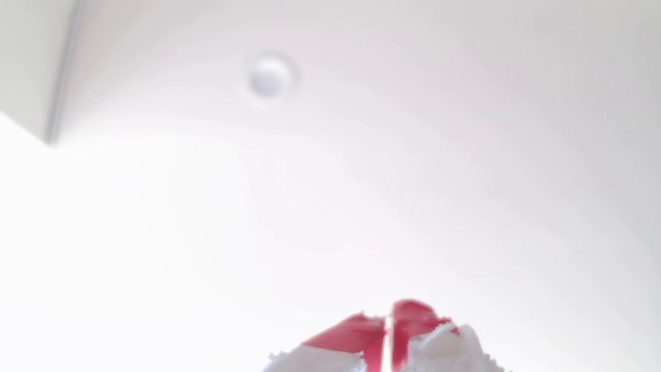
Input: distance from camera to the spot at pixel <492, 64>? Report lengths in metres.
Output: 0.694
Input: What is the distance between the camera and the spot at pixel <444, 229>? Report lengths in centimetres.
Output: 66.2
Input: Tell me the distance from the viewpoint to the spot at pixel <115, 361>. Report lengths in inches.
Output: 25.1
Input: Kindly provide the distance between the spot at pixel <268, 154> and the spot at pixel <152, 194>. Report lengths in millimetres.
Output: 134
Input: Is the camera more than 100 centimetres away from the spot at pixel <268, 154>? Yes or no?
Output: no
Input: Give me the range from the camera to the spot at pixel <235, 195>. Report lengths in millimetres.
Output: 666
